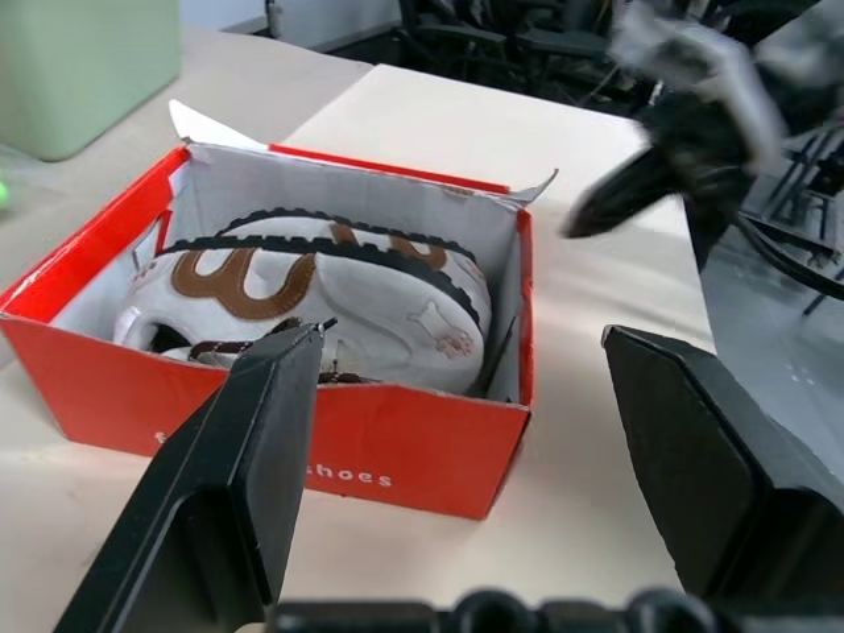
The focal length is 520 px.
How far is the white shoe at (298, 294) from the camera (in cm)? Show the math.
Actual span ≈ 15.8 cm
Opposite edges: (136, 275), (488, 317)
Span in the image = √((488 − 136)² + (317 − 275)²) = 354 px
Depth = focal length × actual span ÷ span in the image = 520 × 15.8 ÷ 354 = 23.2 cm
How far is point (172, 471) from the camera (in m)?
0.062
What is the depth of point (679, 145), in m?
0.228
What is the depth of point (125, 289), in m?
0.262
